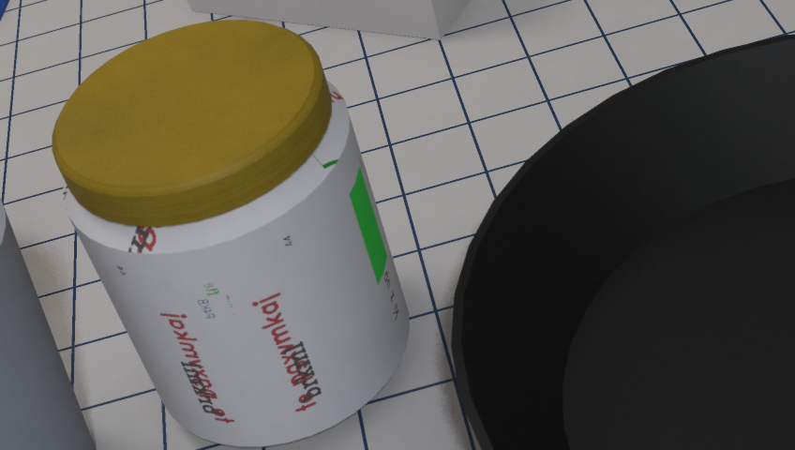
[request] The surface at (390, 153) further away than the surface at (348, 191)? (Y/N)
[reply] Y.
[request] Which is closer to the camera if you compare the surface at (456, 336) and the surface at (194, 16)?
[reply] The surface at (456, 336).
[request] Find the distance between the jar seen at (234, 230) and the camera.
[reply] 373 mm.
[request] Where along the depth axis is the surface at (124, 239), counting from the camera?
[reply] 380 mm.
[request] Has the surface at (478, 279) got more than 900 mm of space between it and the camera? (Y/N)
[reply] N.
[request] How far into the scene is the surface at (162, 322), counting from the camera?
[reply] 397 mm.
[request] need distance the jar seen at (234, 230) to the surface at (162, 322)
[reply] 44 mm.
